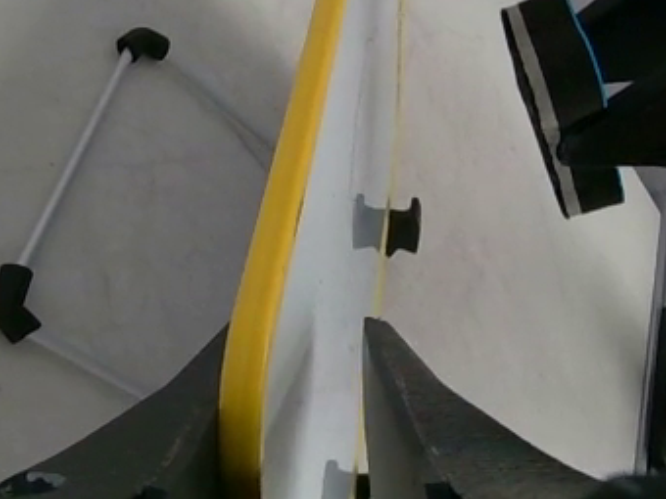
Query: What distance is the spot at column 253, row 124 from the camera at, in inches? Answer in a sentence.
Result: The spot at column 253, row 124 appears at a camera distance of 14.9 inches.
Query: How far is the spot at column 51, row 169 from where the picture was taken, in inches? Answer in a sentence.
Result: The spot at column 51, row 169 lies at roughly 11.1 inches from the camera.
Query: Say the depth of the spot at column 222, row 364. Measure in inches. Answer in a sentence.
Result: The spot at column 222, row 364 appears at a camera distance of 4.6 inches.
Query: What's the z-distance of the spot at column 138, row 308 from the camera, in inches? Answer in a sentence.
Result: Measured from the camera, the spot at column 138, row 308 is 11.4 inches away.
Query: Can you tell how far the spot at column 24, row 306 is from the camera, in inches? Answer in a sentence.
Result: From where the picture was taken, the spot at column 24, row 306 is about 9.9 inches away.
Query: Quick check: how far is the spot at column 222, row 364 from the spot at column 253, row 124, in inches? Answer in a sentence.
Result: In the real scene, the spot at column 222, row 364 and the spot at column 253, row 124 are separated by 10.8 inches, point to point.
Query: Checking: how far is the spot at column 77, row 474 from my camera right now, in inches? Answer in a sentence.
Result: Relative to the camera, the spot at column 77, row 474 sits at a depth of 3.0 inches.
